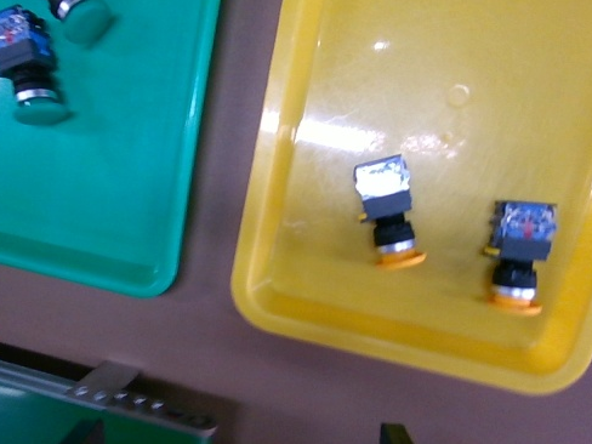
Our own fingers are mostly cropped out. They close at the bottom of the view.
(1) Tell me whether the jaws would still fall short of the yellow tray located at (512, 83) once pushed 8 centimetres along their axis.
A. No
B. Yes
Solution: B. Yes
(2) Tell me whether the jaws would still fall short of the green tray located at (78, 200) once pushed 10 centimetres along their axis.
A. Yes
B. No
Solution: A. Yes
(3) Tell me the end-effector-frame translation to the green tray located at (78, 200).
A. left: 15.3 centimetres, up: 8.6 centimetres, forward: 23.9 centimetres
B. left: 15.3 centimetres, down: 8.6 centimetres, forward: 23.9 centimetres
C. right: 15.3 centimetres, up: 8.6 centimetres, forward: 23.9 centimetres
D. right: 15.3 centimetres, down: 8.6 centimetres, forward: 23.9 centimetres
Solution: A. left: 15.3 centimetres, up: 8.6 centimetres, forward: 23.9 centimetres
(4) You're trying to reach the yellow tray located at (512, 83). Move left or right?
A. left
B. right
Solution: B. right
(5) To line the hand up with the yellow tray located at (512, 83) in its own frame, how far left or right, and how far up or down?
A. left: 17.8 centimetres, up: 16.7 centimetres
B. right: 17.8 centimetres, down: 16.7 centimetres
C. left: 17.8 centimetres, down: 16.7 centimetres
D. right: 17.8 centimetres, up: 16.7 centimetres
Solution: D. right: 17.8 centimetres, up: 16.7 centimetres
